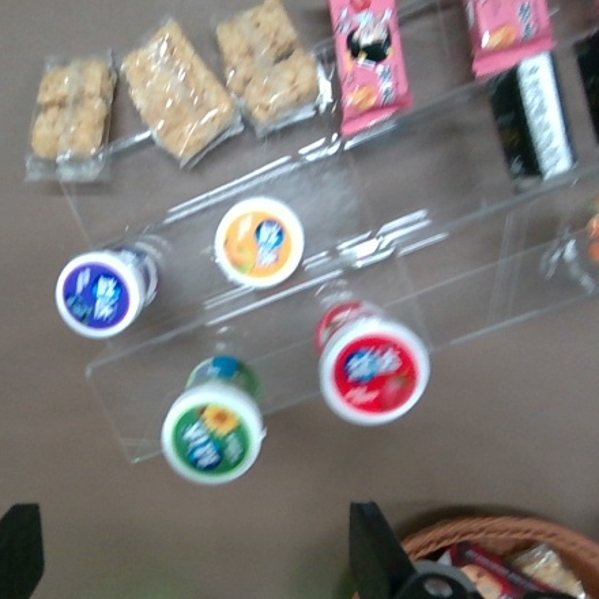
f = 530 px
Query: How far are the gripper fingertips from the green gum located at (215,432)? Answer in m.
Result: 0.135 metres
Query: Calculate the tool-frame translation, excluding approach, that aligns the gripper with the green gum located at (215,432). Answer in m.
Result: 0.001 metres to the left; 0.022 metres down
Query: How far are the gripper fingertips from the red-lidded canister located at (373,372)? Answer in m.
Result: 0.151 metres
